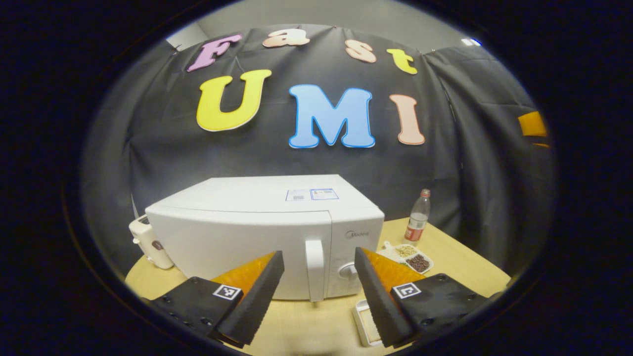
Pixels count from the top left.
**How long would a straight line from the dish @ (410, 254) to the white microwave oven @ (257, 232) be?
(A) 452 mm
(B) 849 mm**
(A)

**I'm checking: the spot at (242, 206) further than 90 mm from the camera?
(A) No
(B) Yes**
(B)

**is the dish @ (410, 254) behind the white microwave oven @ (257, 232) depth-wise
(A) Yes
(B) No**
(A)

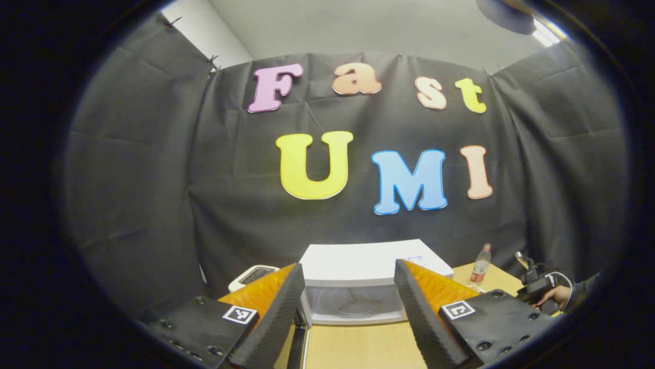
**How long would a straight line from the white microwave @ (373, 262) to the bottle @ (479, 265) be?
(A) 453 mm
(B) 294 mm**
(A)

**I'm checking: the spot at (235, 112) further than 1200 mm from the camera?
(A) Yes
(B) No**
(B)

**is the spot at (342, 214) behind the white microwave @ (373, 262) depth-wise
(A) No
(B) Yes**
(B)

